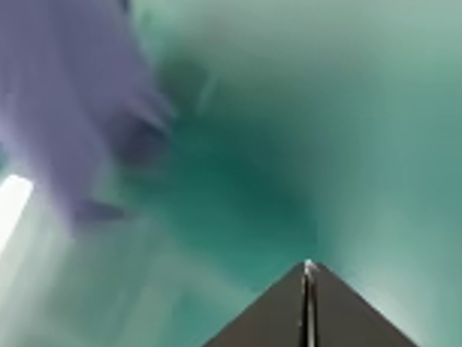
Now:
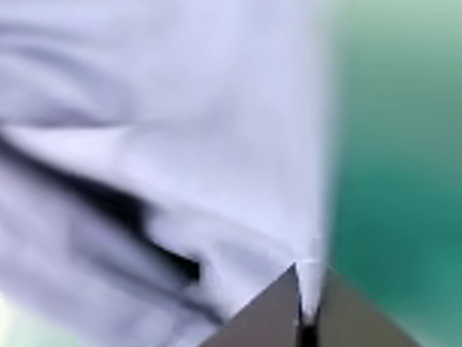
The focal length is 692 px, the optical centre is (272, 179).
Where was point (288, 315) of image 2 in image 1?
on the gripper
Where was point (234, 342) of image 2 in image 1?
on the gripper
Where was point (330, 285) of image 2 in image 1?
on the gripper
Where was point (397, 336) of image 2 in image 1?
on the gripper
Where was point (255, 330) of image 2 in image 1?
on the gripper
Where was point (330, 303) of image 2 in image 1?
on the gripper
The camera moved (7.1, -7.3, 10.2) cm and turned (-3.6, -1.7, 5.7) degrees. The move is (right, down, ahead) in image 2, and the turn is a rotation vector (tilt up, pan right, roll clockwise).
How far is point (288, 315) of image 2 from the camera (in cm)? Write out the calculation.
Match in image 1: it moves with the camera, so can't triangulate
Estimated depth: about 13.6 cm
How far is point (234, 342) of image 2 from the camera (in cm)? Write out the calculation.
Match in image 1: it moves with the camera, so can't triangulate
Estimated depth: about 12.1 cm
